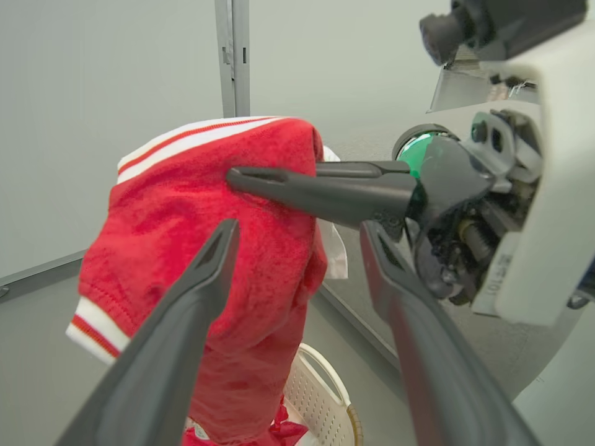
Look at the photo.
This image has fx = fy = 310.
What distance is there between the point at 122,332 and the point at 32,117? (in mm)
Answer: 635 millimetres
The point at 32,117 is how far from the camera? (in mm)
Answer: 523 millimetres
How much distance separates the camera from the point at 514,257? (in mm)
Answer: 86 millimetres
Determine whether the point at 229,180 is positioned at a distance of less than 290 millimetres from the camera. Return a boolean.
Answer: true
From the point at 351,392, how far is the point at 229,180? (in mm)
Answer: 569 millimetres
How far away does the point at 351,392 sit from the point where this was shot? (in mm)
Answer: 571 millimetres
Which is farther from the spot the photo was taken from, the point at 122,332 or the point at 310,174?
Answer: the point at 310,174
